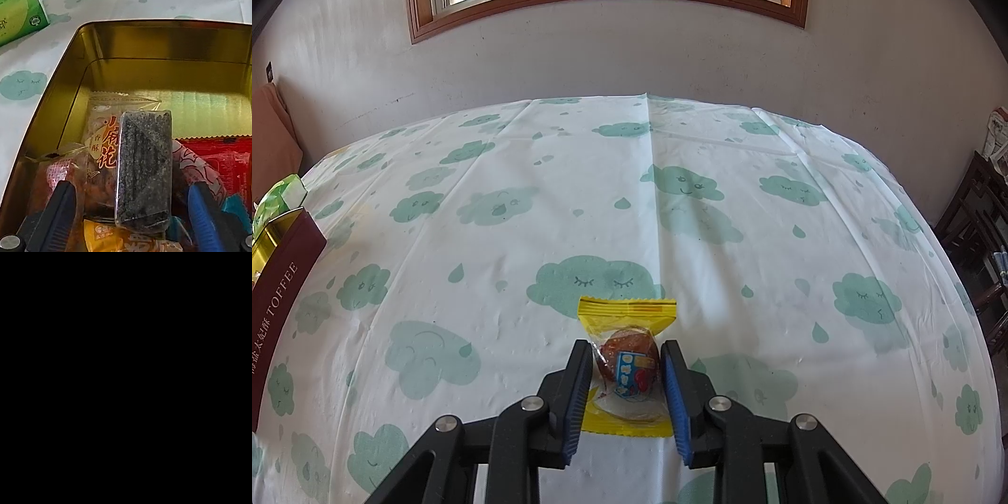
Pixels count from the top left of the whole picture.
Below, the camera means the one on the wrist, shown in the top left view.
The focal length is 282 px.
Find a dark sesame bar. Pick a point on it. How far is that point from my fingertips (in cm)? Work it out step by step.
Where the fingertips would meet: pixel (130, 189), depth: about 13.1 cm
Dark sesame bar: pixel (143, 166), depth: about 13.5 cm
Forward = object depth - fingertip depth = 13.5 - 13.1 = 0.4 cm
Right of the fingertips: about 0.6 cm
Down from the fingertips: about -1.0 cm
Straight-line distance = sqrt(forward^2 + right^2 + down^2) = sqrt(0.4^2 + 0.6^2 + (-1.0)^2) = 1.2 cm
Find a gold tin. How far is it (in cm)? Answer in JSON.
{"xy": [170, 44], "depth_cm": 25.8}
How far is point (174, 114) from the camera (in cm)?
24.0
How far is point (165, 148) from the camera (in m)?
0.139
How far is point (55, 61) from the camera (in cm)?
30.6
